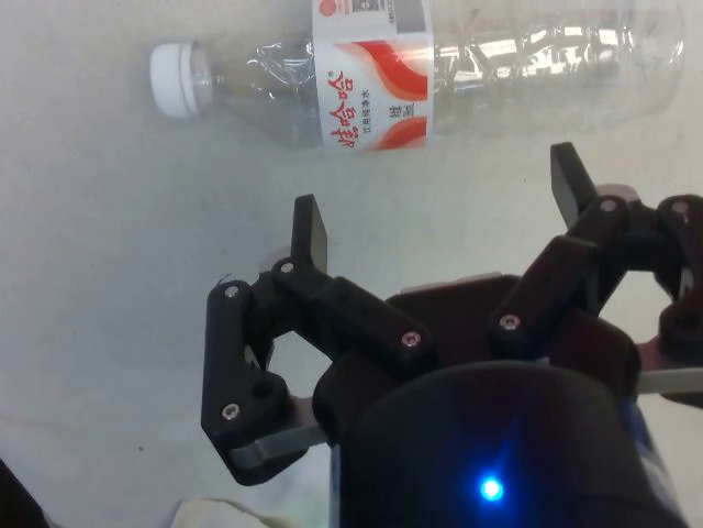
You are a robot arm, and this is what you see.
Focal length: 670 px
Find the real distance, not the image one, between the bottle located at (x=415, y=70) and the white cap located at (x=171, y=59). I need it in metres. 0.106
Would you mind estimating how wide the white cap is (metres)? 0.017
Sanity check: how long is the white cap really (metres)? 0.031
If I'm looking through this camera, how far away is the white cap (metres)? 0.290
